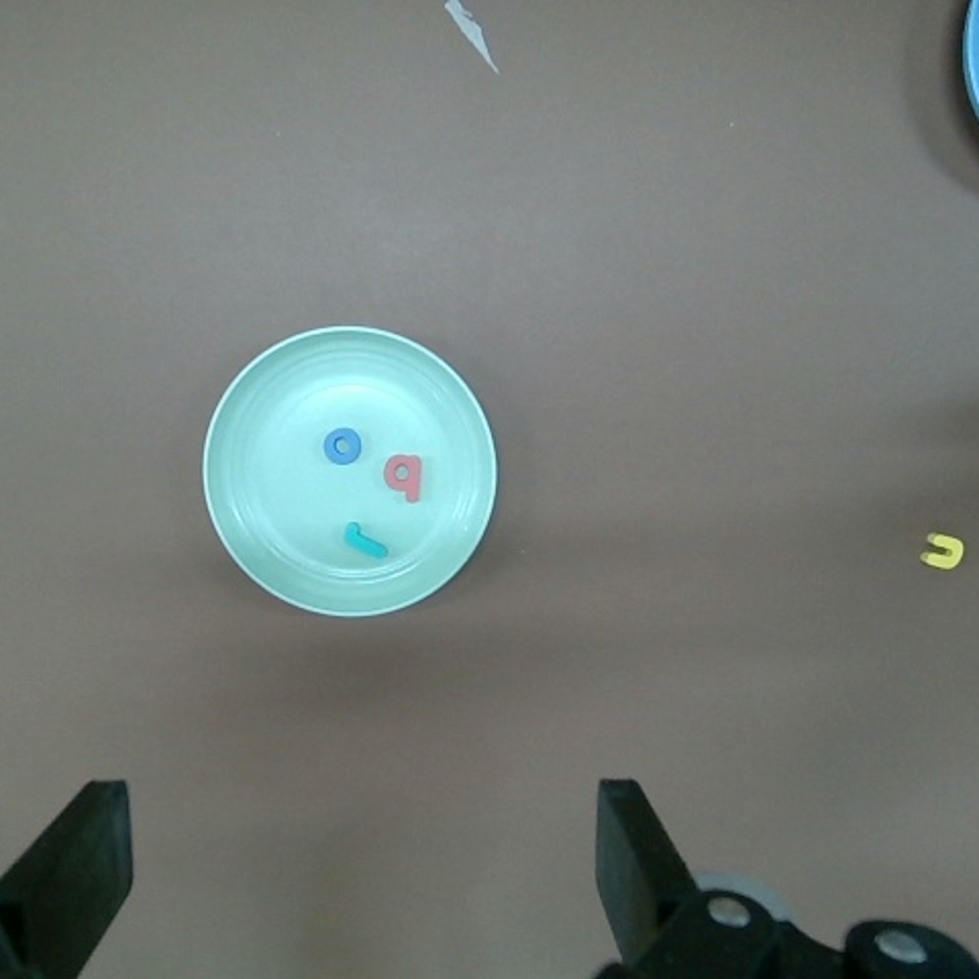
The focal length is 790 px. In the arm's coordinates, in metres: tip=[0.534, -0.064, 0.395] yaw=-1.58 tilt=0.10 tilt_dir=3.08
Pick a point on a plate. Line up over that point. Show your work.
Plate: pixel (349, 464)
Spot straight below the gripper: (404, 481)
Offset right in the image ≈ -0.038 m
Offset up in the image ≈ 0.013 m
Image right, in the arm's axes = (cos(yaw), sin(yaw)) = (cos(-1.58), sin(-1.58)) = (-0.009, -1.000)
Image up, in the arm's axes = (-sin(yaw), cos(yaw)) = (1.000, -0.009)
Move = offset right · image right + offset up · image up = -0.038 · (-0.009, -1.000) + 0.013 · (1.000, -0.009) = (0.013, 0.038) m
Target = tip + move = (0.534, -0.064) + (0.013, 0.038) = (0.547, -0.026) m
Length of the move = √(0.013² + 0.038²) = 0.040 m
Lined up to begin with (within 0.02 m)? 0.040 ≥ 0.02, so no
